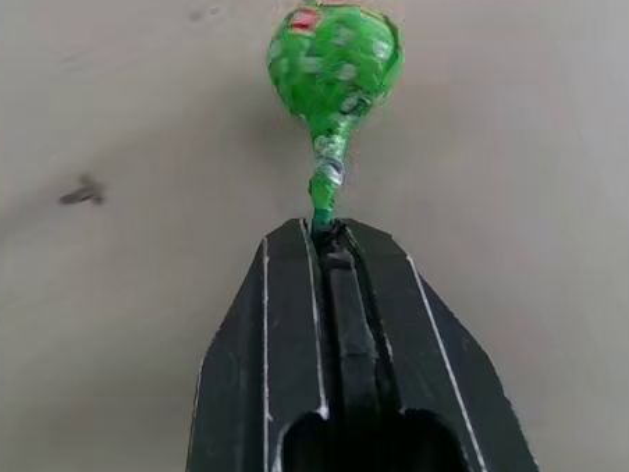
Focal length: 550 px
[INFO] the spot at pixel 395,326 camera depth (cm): 6.7
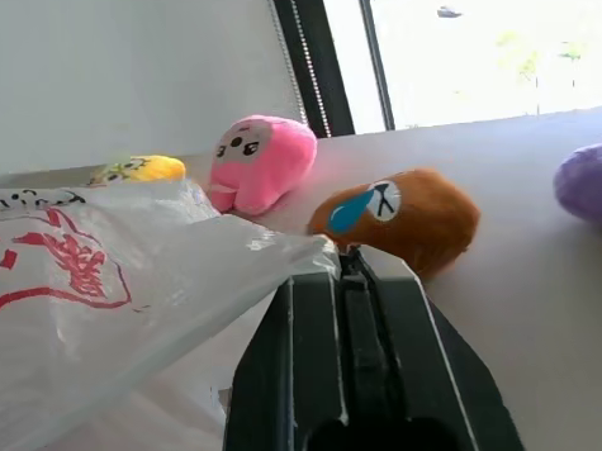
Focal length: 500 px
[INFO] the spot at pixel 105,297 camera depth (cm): 13.1
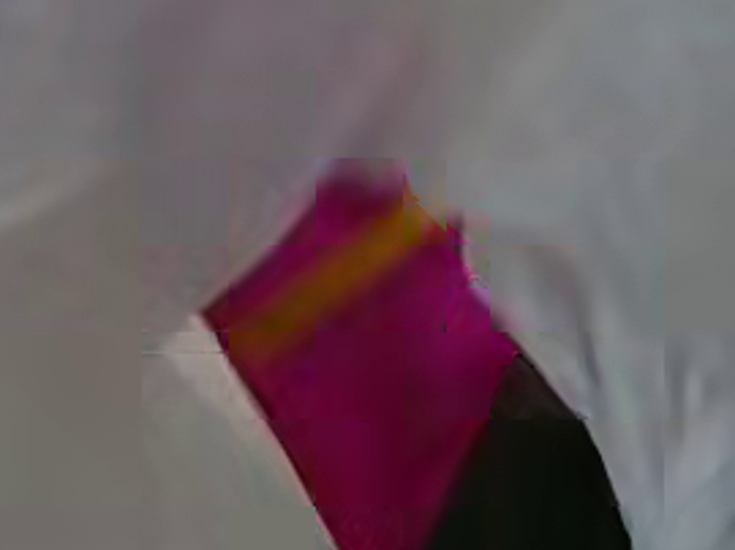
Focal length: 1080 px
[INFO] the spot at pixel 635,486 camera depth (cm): 6.2
